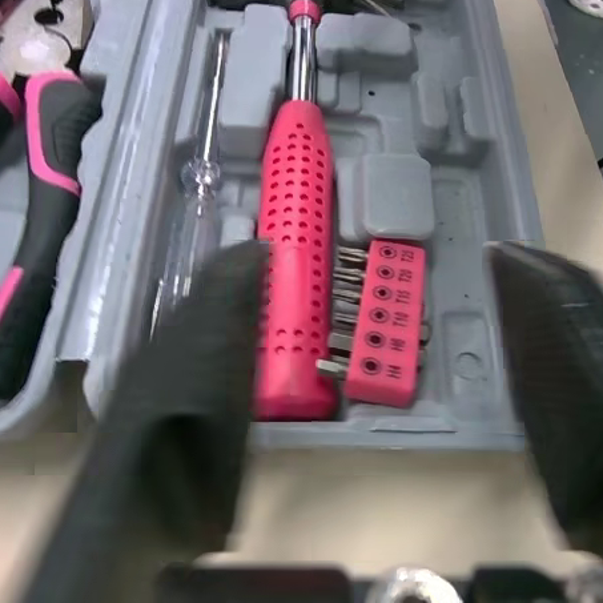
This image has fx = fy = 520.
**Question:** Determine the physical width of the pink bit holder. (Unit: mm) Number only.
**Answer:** 18

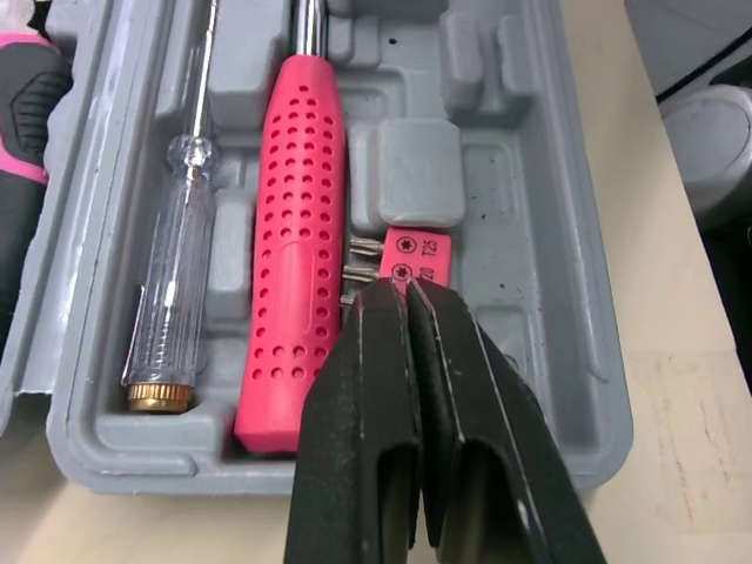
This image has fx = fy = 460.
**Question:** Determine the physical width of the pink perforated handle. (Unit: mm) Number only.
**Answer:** 22

